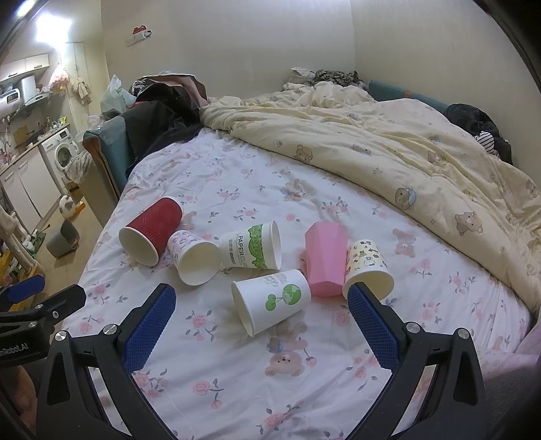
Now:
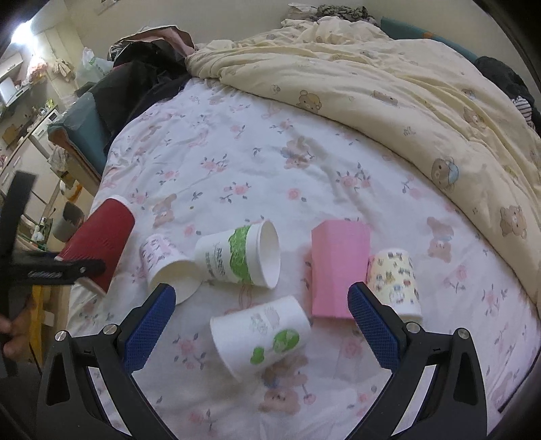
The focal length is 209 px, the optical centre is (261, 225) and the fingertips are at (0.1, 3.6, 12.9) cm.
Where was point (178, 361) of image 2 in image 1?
[190, 334]
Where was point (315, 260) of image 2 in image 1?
[309, 252]
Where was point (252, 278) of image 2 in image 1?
[265, 258]
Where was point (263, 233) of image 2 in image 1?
[273, 228]
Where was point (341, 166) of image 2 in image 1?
[326, 199]
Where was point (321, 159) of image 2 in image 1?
[311, 195]
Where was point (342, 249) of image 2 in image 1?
[328, 239]
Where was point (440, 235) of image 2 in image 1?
[405, 241]
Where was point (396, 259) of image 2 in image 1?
[366, 244]
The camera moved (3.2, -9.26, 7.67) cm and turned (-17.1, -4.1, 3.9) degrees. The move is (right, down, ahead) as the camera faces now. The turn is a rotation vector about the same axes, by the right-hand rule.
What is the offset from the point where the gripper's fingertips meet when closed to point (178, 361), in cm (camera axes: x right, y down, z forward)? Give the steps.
Same point in image 1: (190, 334)
Lens distortion: too large to triangulate
Estimated depth ≈ 19.9 cm
Right of the camera ≈ -10.1 cm
Down from the camera ≈ 16.6 cm
Offset = (right, down, depth) - fingertips = (-10.1, 16.6, 19.9) - (0.1, 3.6, 12.9) = (-10.2, 13.0, 7.0) cm
Would closing now pinch that exact spot? no
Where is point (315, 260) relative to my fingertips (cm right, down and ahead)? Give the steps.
Same point in image 1: (309, 252)
Lens distortion: small
With the camera's turn undone = (309, 252) rotated by (17.1, 4.1, -3.9) degrees = (325, 185)
Parallax in y = 185 - 260 = -75 px
Pixels from centre = 185 - 225 = -40 px
Depth = (focal length * move down - pixels from centre * move ahead) / parallax = (209 * (-9.26) - (-40) * 7.67) / (-75) = (-1935.34 - (-306.8)) / (-75) = -1628.54 / (-75) = 21.7 cm
Right of the camera ≈ 5.8 cm
Down from the camera ≈ 3.8 cm
Offset = (right, down, depth) - fingertips = (5.8, 3.8, 21.7) - (0.1, 3.6, 12.9) = (5.7, 0.2, 8.8) cm
Would closing now pinch that exact spot? no
